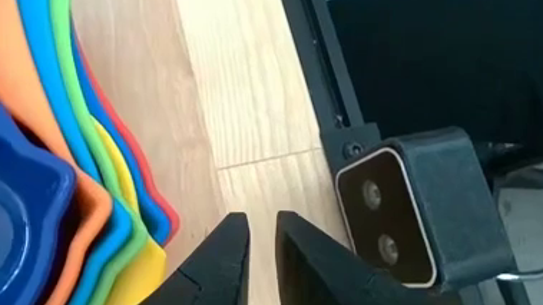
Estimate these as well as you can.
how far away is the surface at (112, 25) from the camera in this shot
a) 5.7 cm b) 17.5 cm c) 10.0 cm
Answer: b
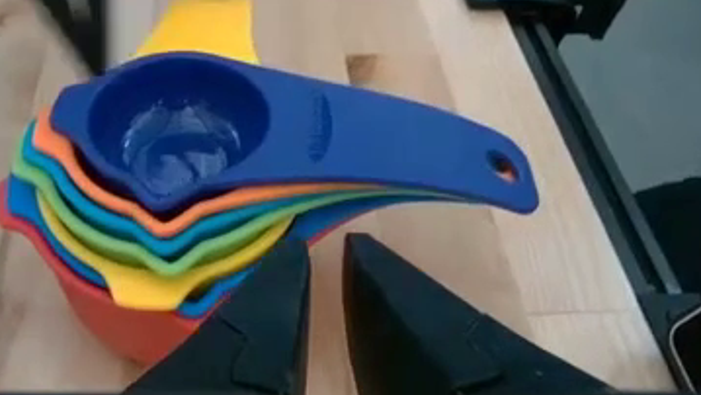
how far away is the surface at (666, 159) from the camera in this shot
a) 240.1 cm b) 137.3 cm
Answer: b
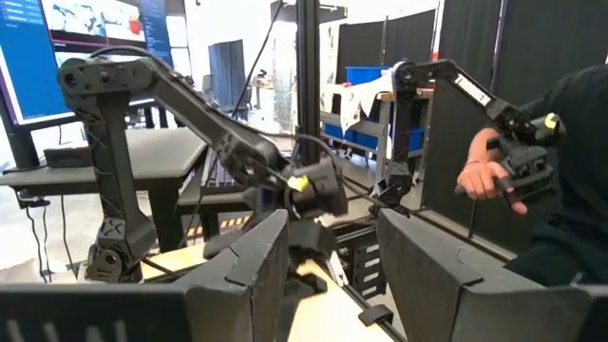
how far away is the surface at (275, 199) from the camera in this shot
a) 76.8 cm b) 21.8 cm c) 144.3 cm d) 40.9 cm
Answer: d
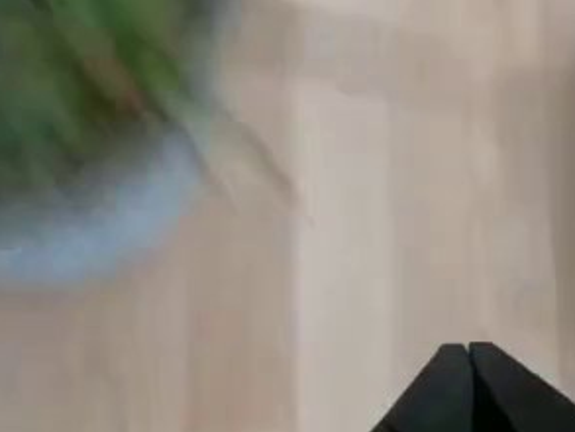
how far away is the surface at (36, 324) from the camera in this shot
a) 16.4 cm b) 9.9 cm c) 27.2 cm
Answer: c
